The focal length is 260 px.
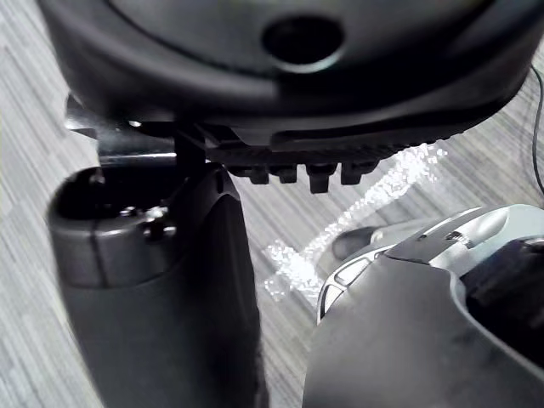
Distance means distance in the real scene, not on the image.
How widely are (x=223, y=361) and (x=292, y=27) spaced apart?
72mm

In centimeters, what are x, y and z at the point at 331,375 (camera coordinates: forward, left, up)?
(6.9, -1.5, -4.5)

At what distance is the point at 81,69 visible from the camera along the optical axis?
4.6 centimetres

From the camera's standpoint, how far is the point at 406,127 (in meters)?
0.057

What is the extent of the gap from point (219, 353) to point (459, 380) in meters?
0.059

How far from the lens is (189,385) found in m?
0.059

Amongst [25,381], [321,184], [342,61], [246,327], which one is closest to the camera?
[342,61]

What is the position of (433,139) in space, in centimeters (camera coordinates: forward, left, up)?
(6.6, -4.0, 1.8)

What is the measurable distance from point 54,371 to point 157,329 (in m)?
1.104

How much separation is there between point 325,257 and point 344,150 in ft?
1.905

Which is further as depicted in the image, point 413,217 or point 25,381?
point 25,381

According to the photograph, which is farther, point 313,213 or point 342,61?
point 313,213

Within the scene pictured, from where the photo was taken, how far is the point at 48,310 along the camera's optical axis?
782mm

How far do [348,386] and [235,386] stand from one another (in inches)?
1.16

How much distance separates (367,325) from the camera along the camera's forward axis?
0.080 meters

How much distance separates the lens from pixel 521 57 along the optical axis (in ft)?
0.149

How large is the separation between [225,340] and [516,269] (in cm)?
8.6

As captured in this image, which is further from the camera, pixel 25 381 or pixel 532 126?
pixel 25 381

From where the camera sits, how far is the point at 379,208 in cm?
58.8

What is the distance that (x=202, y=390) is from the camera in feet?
0.206

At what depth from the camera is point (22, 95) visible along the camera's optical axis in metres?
0.782

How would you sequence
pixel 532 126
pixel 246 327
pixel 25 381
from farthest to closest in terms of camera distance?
pixel 25 381, pixel 532 126, pixel 246 327

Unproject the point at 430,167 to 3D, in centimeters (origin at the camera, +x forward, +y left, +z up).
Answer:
(56.3, -33.7, 9.0)
